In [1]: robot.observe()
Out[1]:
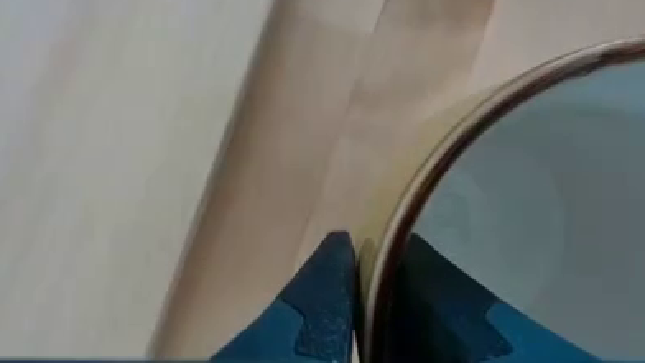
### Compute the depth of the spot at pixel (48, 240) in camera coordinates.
0.188 metres

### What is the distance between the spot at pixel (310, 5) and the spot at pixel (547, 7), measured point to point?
0.109 metres

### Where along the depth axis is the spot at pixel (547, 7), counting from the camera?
0.242 metres

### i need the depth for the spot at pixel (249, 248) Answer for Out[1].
0.233 metres

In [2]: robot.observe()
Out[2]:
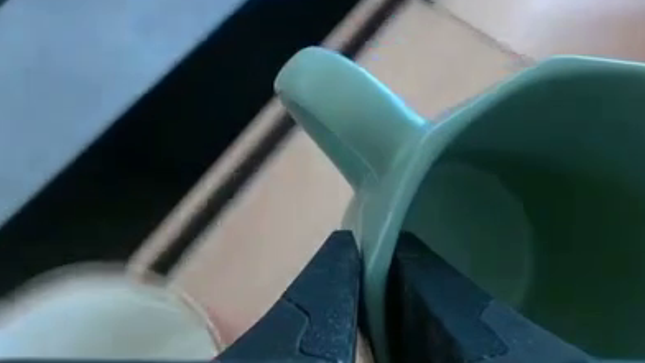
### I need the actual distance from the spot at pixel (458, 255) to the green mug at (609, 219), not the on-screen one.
0.039 metres

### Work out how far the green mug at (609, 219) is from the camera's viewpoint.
0.137 metres

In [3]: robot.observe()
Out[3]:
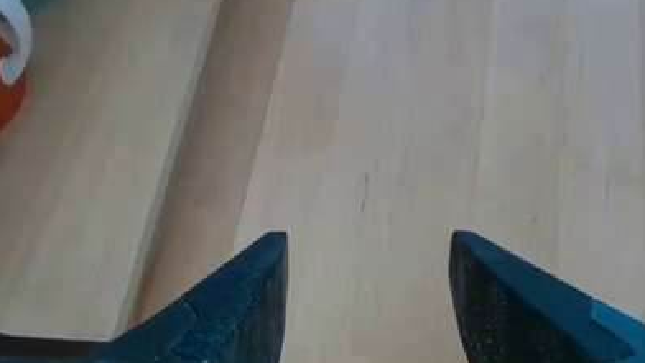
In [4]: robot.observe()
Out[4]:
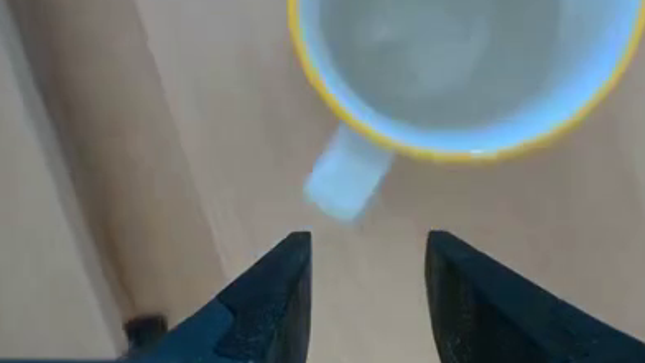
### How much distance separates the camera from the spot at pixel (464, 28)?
0.224 metres

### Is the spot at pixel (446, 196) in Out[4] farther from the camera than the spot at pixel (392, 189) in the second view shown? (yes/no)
Yes

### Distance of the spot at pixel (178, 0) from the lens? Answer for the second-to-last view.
0.341 metres

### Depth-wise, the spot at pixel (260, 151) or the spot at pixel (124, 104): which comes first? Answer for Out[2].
The spot at pixel (260, 151)

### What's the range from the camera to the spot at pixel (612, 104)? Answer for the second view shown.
0.114 metres

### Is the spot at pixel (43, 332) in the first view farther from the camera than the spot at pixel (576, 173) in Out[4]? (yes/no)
No

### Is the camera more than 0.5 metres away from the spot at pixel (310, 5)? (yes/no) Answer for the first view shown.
No

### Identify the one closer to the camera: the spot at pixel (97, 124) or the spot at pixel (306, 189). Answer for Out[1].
The spot at pixel (97, 124)

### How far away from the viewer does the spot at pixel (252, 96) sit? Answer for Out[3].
0.360 metres

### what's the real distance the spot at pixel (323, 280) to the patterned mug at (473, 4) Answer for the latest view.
0.138 metres

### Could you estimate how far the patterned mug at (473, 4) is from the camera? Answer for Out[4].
0.222 metres

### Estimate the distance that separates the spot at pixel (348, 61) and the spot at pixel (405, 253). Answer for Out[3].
0.136 metres

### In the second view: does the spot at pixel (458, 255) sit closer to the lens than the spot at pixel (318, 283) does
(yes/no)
No

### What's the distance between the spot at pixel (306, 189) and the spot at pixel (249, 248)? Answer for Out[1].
0.036 metres

